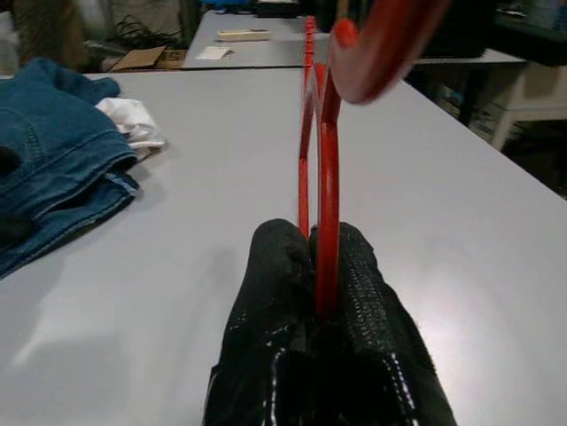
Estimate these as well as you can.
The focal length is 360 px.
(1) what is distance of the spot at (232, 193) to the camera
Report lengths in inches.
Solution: 12.7 inches
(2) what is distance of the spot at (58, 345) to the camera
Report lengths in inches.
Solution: 7.7 inches
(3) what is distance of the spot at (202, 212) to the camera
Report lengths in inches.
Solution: 11.7 inches
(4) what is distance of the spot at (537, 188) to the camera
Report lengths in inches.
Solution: 13.5 inches
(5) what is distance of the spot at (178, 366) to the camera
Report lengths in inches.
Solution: 7.3 inches
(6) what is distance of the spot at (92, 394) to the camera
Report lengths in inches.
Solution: 6.8 inches
